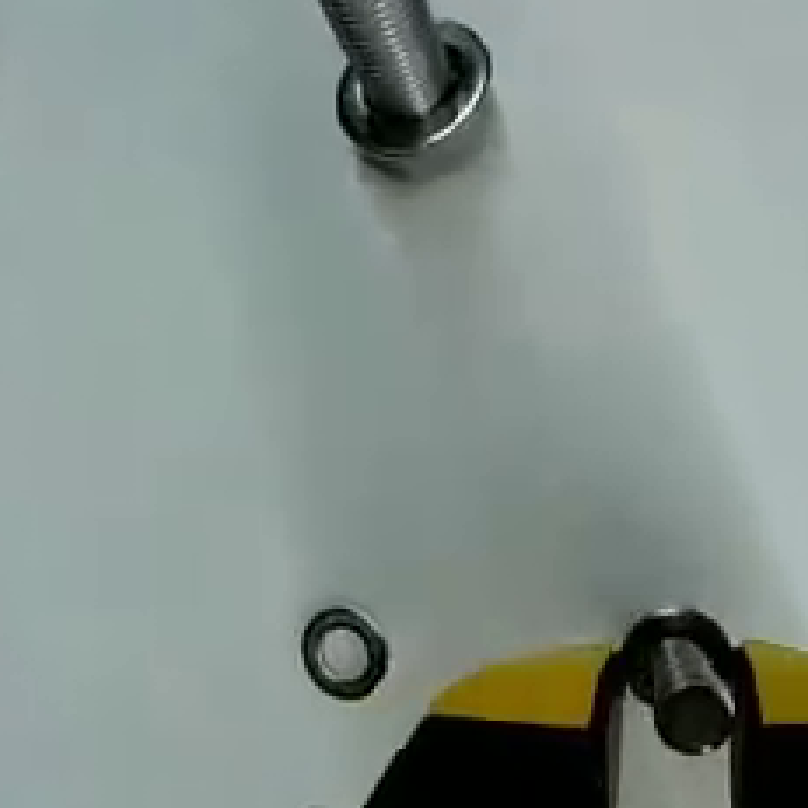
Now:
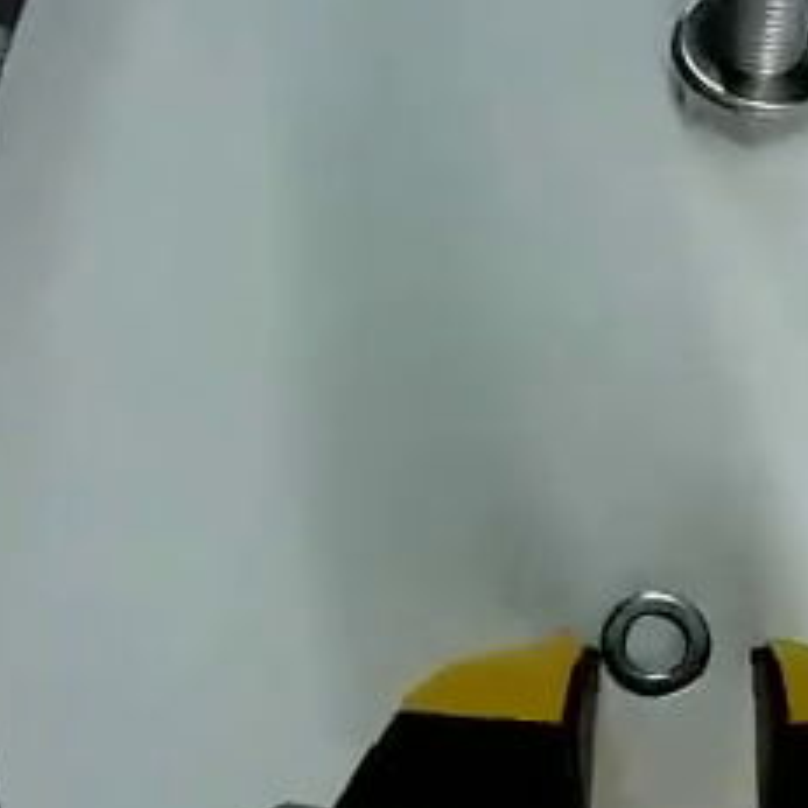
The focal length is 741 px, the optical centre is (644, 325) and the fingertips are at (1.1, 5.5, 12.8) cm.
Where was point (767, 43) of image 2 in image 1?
[410, 82]
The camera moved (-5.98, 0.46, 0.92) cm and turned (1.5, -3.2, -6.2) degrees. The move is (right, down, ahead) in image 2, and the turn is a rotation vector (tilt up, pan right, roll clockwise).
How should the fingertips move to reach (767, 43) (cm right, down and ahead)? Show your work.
Same point in image 1: (410, 82)
Lens distortion: too large to triangulate
Estimated depth ≈ 13.8 cm
Right of the camera ≈ 2.4 cm
Down from the camera ≈ -5.6 cm
From the fingertips = (right, down, depth) − fingertips = (2.4, -5.6, 13.8) − (1.1, 5.5, 12.8) = (1.3, -11.1, 1.0) cm
Between the fingers? no
